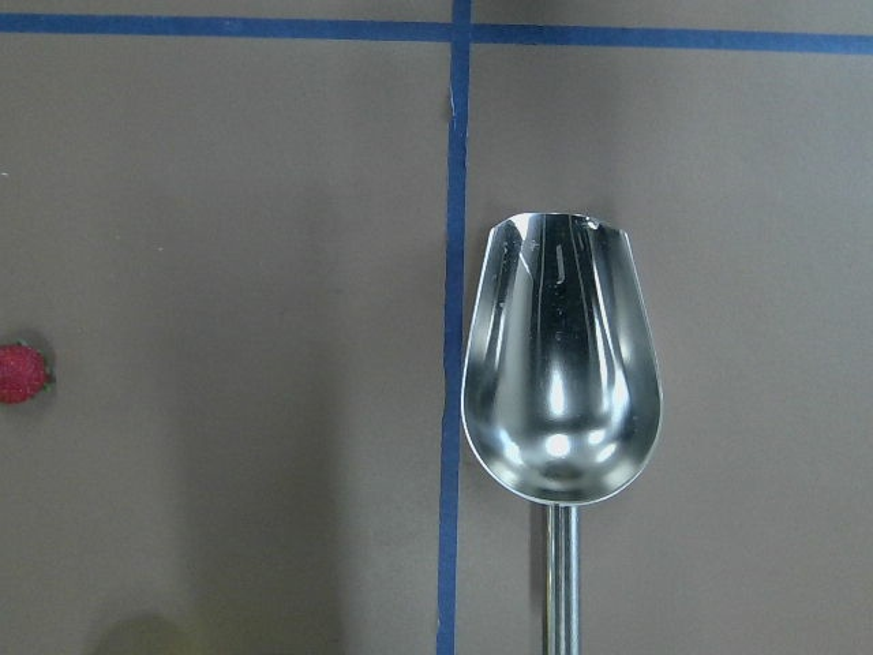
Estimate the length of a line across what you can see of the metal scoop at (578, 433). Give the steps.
Actual span ≈ 9.6 cm
Opposite edges: (465, 433), (658, 433)
Span in the image = 658 - 465 = 193 px
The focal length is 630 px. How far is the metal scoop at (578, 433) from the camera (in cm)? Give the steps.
Distance = focal length × actual span / span in the image = 630 × 9.6 / 193 = 31.3 cm
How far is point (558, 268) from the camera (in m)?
0.328
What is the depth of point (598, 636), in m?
0.352
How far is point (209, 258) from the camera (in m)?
0.338
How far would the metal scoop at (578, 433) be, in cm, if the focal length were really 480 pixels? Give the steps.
Distance = focal length × actual span / span in the image = 480 × 9.6 / 193 = 23.9 cm
